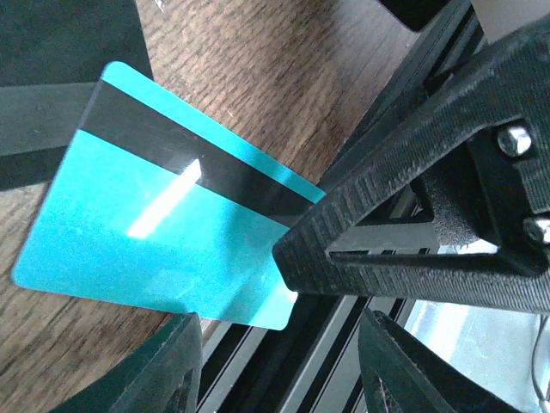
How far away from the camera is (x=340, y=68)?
13.4 cm

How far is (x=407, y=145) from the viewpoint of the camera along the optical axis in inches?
2.99

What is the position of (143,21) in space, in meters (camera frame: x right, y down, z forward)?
(-0.034, -0.047, 0.083)

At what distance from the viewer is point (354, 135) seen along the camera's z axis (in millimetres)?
143

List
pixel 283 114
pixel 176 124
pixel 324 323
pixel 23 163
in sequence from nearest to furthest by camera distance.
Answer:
pixel 23 163 → pixel 176 124 → pixel 283 114 → pixel 324 323

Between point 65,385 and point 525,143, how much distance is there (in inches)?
4.58

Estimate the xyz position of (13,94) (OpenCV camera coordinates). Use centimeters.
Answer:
(-5.3, -2.3, 6.6)

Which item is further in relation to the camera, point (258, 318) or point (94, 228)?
point (258, 318)

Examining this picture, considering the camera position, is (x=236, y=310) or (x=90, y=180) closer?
(x=90, y=180)

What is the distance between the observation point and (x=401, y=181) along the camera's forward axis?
0.079 metres

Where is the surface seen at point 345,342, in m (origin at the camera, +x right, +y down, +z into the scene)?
(0.029, 0.058, 0.147)

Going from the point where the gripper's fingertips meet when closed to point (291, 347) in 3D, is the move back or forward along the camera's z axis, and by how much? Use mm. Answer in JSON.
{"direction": "forward", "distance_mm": 42}

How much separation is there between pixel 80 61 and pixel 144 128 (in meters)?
0.019

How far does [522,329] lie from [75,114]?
445 mm

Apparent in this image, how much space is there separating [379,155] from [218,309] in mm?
66

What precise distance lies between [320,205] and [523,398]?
0.459 metres

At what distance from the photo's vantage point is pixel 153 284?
3.52 inches

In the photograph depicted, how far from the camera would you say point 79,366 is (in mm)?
79

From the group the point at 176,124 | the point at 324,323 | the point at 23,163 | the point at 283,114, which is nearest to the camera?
the point at 23,163

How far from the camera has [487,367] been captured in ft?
0.923

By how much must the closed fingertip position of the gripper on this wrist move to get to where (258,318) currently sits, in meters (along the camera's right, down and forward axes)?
(-0.008, 0.003, 0.021)

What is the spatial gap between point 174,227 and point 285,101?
0.189ft

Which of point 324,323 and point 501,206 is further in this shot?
point 324,323

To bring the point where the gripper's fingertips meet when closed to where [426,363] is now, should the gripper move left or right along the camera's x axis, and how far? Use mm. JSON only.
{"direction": "right", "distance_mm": 27}

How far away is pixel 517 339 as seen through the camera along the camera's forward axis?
13.52 inches

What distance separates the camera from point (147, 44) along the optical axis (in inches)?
3.31

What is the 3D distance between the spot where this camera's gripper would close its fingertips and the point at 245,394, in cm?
5.0
